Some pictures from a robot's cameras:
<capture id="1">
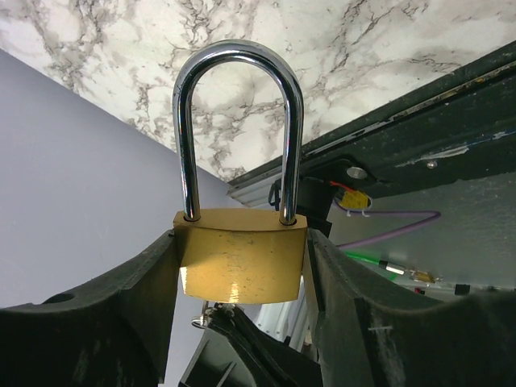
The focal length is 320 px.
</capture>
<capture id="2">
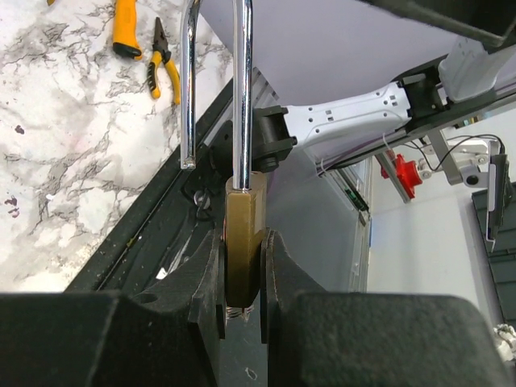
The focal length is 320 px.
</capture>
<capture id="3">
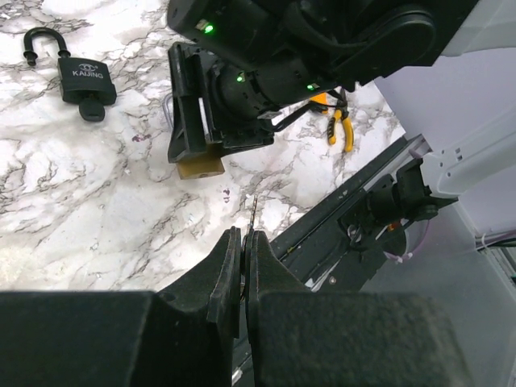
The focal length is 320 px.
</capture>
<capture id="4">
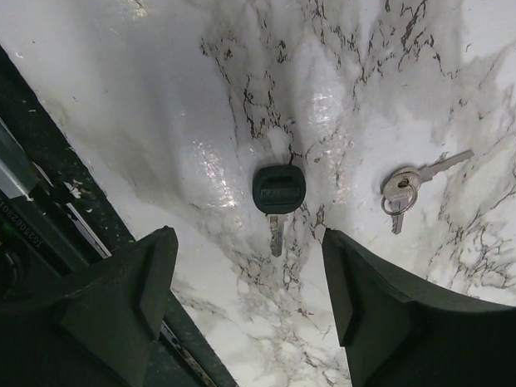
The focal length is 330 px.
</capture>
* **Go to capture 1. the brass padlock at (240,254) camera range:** 135 mm
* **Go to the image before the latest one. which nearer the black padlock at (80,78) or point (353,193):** the black padlock at (80,78)
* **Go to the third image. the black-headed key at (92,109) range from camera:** 360 mm
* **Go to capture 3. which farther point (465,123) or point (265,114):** point (465,123)
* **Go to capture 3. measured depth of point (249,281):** 85 mm
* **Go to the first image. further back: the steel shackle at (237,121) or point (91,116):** point (91,116)
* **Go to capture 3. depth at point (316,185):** 538 mm
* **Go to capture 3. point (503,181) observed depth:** 685 mm
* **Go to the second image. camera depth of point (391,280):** 2425 mm
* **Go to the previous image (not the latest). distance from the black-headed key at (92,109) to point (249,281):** 356 mm
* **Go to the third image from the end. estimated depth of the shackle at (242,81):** 107 mm
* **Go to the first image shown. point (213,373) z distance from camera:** 201 mm
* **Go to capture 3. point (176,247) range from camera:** 380 mm
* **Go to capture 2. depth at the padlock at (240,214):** 112 mm
